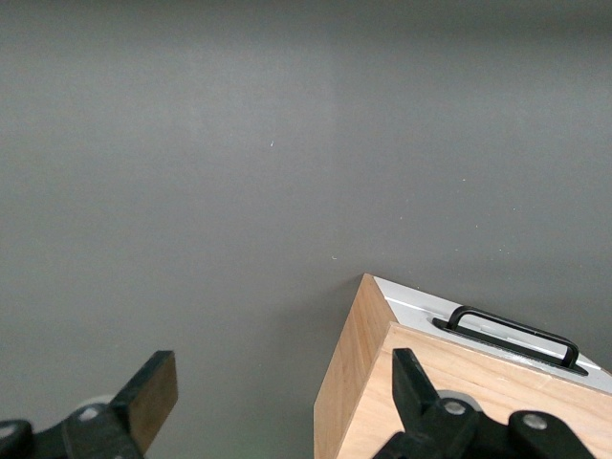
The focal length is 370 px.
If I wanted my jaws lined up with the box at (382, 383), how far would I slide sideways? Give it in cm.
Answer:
right: 9.3
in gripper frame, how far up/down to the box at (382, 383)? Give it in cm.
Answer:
down: 12.8
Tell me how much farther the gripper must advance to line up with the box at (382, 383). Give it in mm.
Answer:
241
